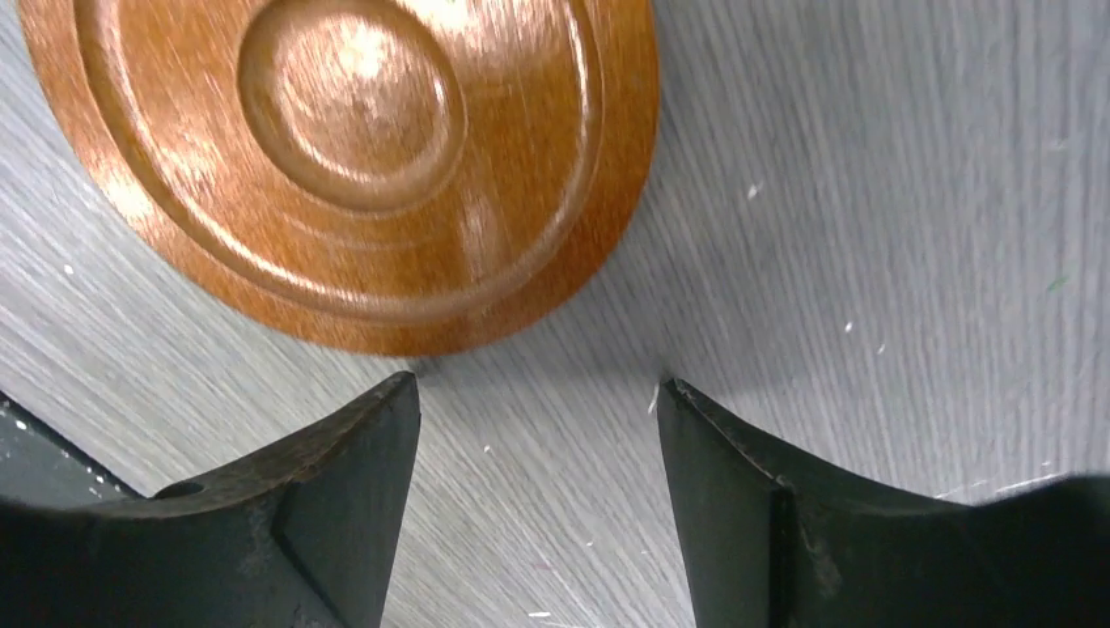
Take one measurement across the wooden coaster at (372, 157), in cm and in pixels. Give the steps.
True span ≈ 11.2 cm
Opposite edges: (94, 177), (644, 177)
Span in the image = 644 − 94 = 550 px
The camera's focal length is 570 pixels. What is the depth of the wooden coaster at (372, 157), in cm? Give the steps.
Distance = focal length × true span / span in the image = 570 × 11.2 / 550 = 11.6 cm
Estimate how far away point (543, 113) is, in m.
0.106
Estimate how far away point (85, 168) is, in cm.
11.4
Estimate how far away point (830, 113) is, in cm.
10.6
